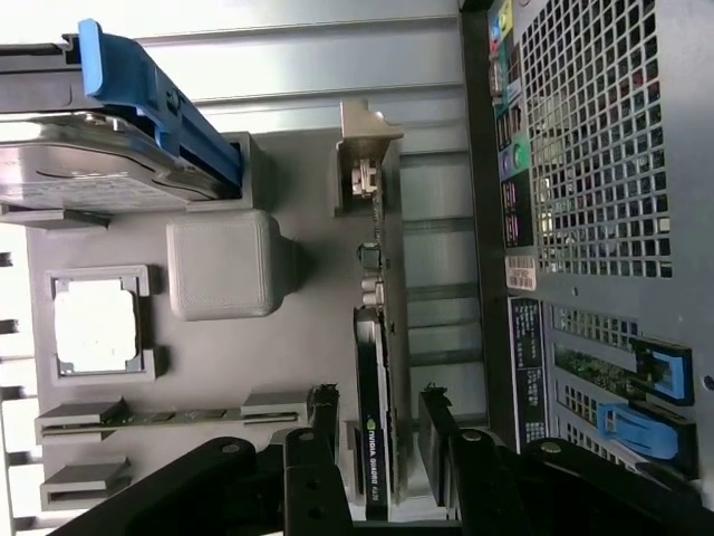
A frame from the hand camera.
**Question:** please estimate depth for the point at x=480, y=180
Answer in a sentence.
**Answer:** It's roughly 9.6 inches from the lens.

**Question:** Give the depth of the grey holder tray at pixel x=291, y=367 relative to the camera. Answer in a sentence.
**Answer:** I'd say 10.1 inches.

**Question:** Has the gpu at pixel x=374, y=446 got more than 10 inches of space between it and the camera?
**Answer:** no

